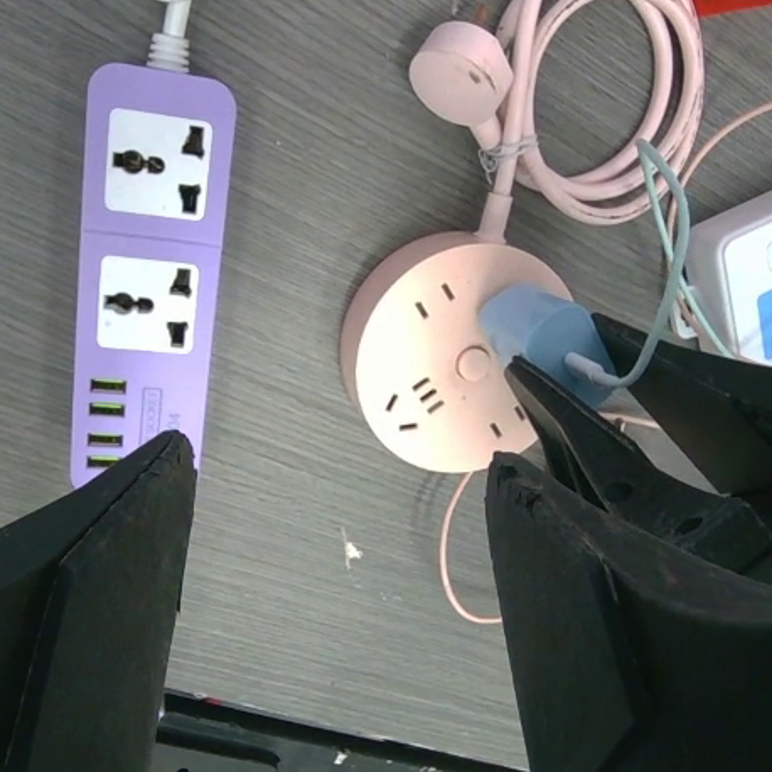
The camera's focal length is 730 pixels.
(1) How far are the gripper fingertips from the pale blue plug near (x=536, y=324)?
Solution: Roughly 13.2 centimeters.
